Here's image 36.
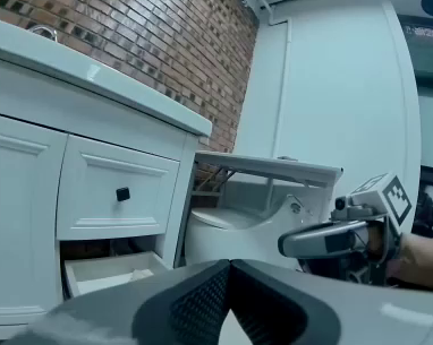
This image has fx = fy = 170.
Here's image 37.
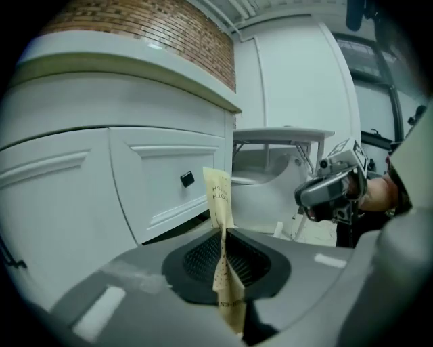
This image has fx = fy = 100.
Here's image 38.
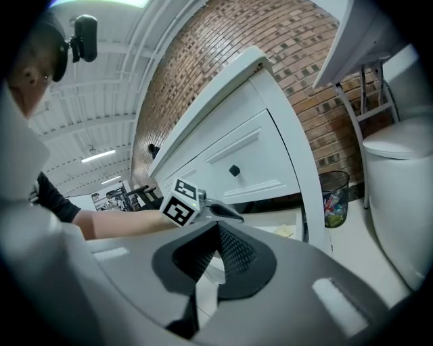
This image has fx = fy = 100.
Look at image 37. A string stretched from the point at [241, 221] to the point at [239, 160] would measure 27.9 inches.
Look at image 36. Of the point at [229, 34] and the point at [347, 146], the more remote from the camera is the point at [229, 34].
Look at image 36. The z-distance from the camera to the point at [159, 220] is 18.8 inches.
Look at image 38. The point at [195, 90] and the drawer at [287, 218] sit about 47.0 inches from each other.
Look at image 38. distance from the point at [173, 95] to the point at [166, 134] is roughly 21.7 inches
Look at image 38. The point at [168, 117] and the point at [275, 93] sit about 56.8 inches from each other.
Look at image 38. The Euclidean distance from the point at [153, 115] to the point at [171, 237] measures 82.5 inches.
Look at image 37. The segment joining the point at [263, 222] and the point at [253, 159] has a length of 27.3 inches.
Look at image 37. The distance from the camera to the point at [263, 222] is 24.9 inches.
